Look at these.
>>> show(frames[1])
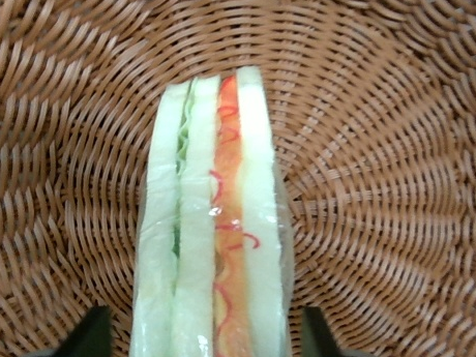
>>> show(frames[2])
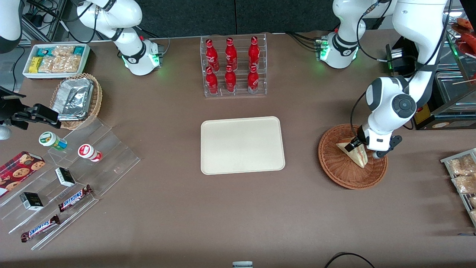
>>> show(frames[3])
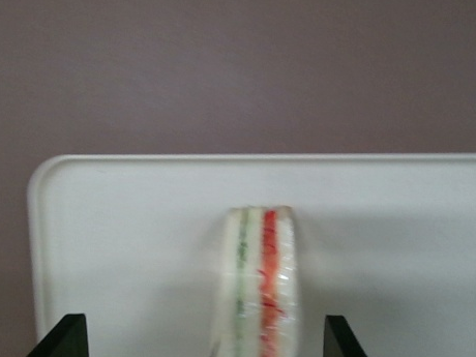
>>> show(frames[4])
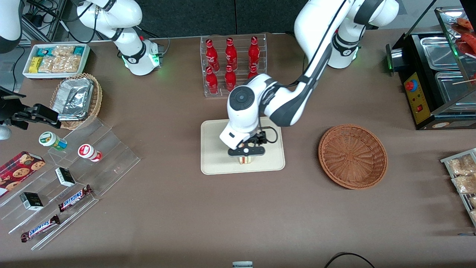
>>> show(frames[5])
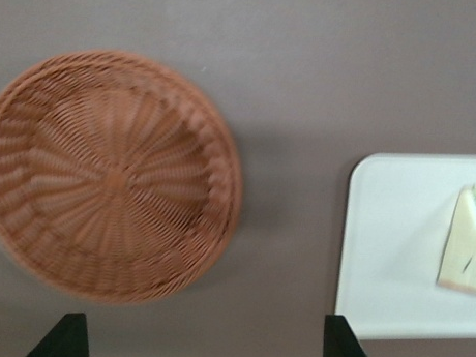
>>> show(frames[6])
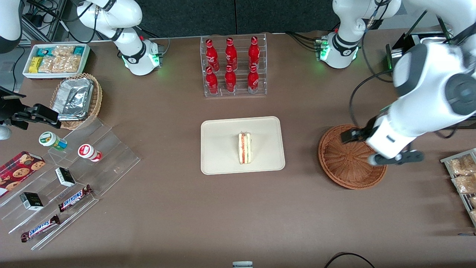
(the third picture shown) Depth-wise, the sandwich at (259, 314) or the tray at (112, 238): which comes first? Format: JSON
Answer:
{"estimate": "sandwich"}
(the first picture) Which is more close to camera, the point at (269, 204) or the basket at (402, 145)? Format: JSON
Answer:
{"estimate": "point at (269, 204)"}
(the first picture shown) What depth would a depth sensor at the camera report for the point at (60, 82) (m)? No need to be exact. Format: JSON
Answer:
{"estimate_m": 0.20}
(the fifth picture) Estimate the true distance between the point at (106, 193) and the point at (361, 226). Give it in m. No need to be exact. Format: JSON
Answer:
{"estimate_m": 0.33}
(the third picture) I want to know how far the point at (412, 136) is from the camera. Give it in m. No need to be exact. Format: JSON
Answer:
{"estimate_m": 0.30}
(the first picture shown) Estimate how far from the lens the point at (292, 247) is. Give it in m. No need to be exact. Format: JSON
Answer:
{"estimate_m": 0.15}
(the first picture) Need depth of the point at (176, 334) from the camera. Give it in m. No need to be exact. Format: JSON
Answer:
{"estimate_m": 0.12}
